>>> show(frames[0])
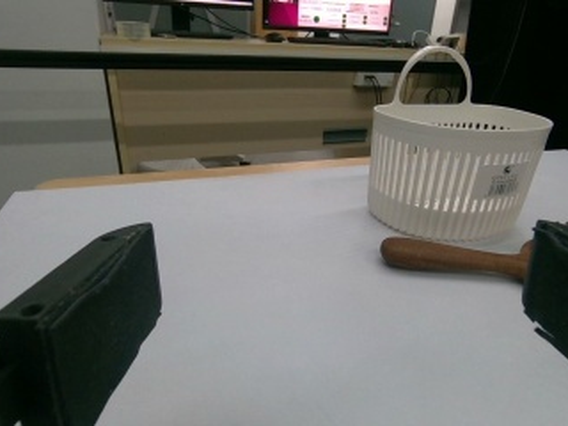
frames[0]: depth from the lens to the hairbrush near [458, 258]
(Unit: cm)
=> approximately 28.2cm
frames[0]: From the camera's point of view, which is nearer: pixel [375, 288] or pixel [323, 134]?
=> pixel [375, 288]
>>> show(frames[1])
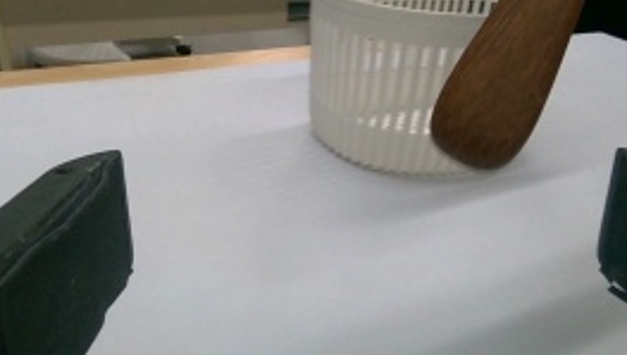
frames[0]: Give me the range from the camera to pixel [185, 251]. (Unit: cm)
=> approximately 30.9cm
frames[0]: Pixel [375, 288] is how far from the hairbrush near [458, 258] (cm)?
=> approximately 7.0cm
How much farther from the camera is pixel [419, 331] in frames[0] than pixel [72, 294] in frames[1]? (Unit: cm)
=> 15.5cm
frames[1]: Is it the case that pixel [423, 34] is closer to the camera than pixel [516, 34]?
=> no
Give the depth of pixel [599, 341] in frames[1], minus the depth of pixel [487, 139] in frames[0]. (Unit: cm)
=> -7.1cm
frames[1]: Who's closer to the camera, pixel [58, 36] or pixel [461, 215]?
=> pixel [461, 215]
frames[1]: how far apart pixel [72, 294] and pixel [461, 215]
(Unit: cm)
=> approximately 23.8cm
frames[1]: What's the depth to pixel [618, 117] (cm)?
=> approximately 41.0cm
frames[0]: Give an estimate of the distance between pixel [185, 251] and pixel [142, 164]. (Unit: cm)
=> approximately 123.3cm
